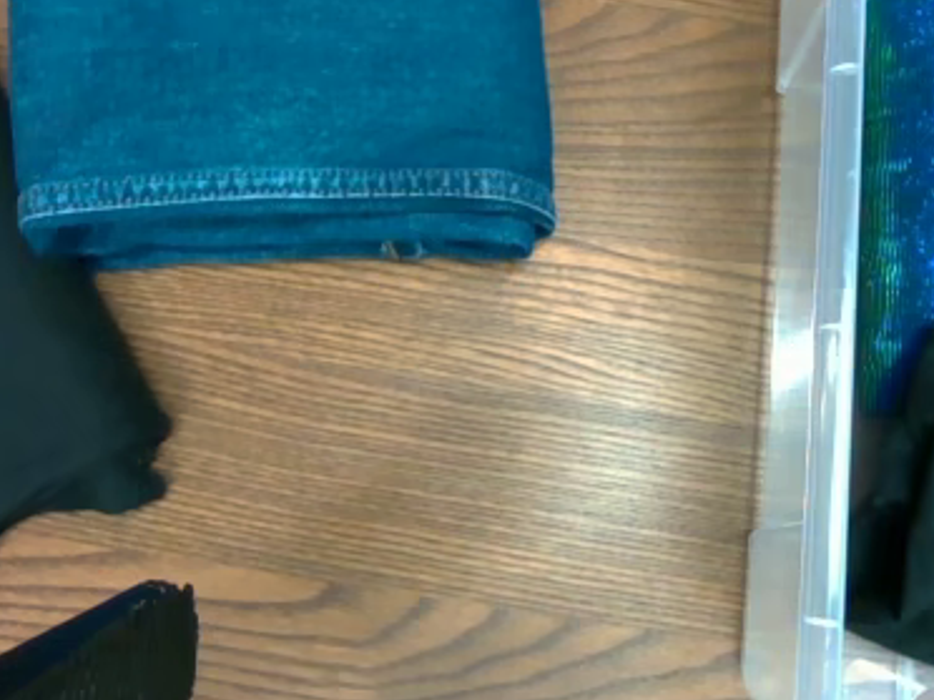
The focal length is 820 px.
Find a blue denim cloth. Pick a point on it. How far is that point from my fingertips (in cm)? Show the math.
Where the fingertips would meet: at (576, 629), depth: about 9.5 cm
Blue denim cloth: at (282, 104), depth: about 31.0 cm
Ahead = object depth - fingertip depth = 31.0 - 9.5 = 21.5 cm
Right of the fingertips: about -11.4 cm
Down from the fingertips: about -12.4 cm
Straight-line distance = sqrt(ahead^2 + right^2 + down^2) = sqrt(21.5^2 + (-11.4)^2 + (-12.4)^2) = 27.3 cm
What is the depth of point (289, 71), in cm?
31.3
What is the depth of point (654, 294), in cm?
36.6
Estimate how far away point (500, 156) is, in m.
0.32
